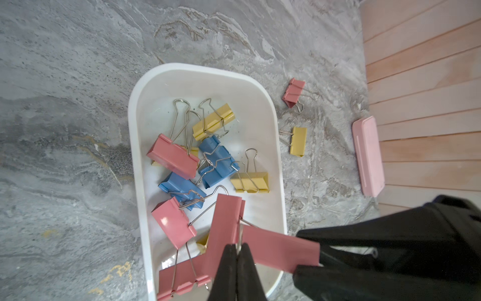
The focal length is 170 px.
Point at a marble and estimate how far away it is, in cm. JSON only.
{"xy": [79, 50], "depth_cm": 16.4}
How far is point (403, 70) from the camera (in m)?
0.485
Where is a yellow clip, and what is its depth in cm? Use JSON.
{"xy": [214, 122], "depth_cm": 19.4}
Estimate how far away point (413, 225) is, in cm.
9.1
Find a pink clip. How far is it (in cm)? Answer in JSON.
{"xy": [166, 153], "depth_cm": 17.3}
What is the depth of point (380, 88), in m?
0.531
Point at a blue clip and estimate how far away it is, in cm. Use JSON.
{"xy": [174, 184], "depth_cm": 18.4}
